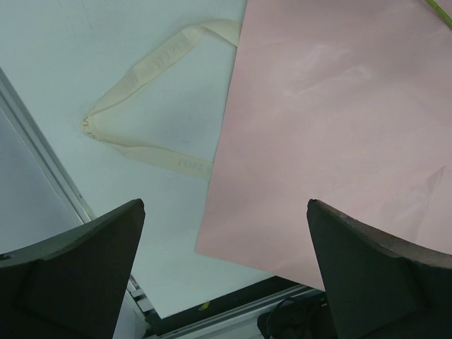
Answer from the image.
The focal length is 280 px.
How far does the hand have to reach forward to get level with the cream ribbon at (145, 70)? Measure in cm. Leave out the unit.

22.5

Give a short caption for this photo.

Gripper above a pink sheet or bag with a cream strap

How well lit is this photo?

It is rather dim, with soft, muted light across the scene.

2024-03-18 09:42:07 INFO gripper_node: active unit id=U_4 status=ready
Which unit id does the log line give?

The log line gives the unit id as U_4.

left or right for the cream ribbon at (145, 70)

left

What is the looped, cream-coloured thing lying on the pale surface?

It looks like a fabric ribbon or strap handle with faint lettering on it.

